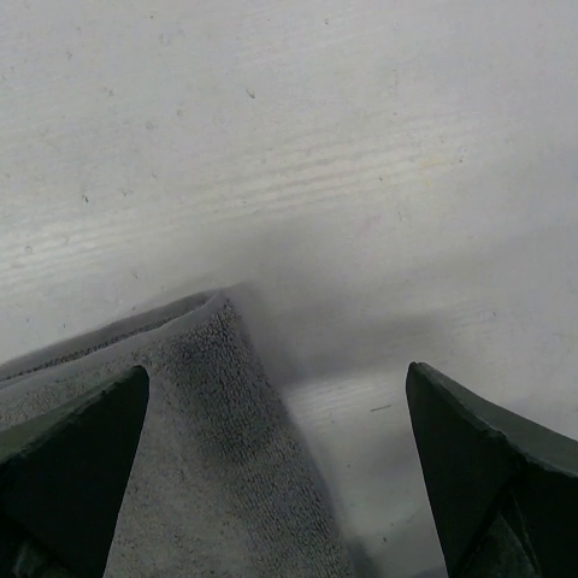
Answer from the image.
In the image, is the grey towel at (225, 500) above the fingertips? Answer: no
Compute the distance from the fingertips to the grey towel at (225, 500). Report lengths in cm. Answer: 9.3
